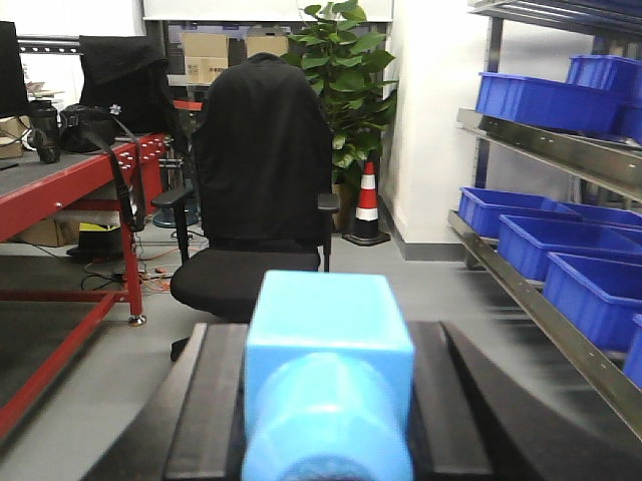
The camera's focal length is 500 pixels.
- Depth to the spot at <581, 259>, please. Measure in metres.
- 1.69 meters.
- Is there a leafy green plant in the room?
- Yes, there is a leafy green plant near the back wall.
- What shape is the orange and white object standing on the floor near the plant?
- A cone
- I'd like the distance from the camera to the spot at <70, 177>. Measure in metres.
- 1.56 meters.
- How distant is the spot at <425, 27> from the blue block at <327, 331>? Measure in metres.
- 2.92 meters.
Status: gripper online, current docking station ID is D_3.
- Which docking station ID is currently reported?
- The reported docking station ID is D_3.
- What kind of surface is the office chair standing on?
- The chair is standing on a smooth grey floor.
